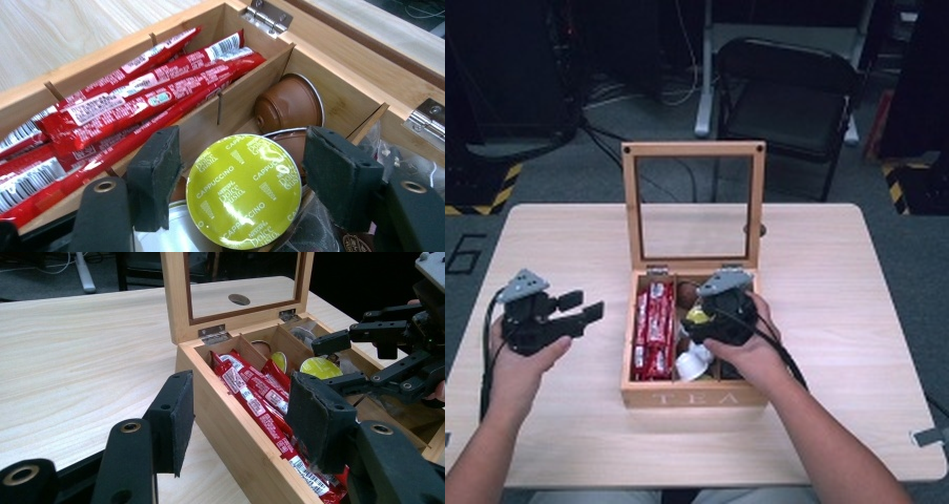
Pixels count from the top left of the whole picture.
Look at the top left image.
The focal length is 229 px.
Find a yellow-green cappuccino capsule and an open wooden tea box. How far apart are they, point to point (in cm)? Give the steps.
Yellow-green cappuccino capsule: pixel (244, 195), depth ~ 10.0 cm
Open wooden tea box: pixel (328, 70), depth ~ 14.8 cm
Difference across the image ~ 8.9 cm
Depth difference = 14.8 - 10.0 = 4.8 cm
Distance = sqrt(difference across the image**2 + depth difference**2) = sqrt(8.9**2 + 4.8**2) = 10.1 cm
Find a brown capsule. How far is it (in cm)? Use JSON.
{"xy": [288, 102], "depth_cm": 15.4}
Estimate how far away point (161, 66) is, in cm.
14.9
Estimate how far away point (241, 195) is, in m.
0.100
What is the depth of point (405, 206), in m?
0.052
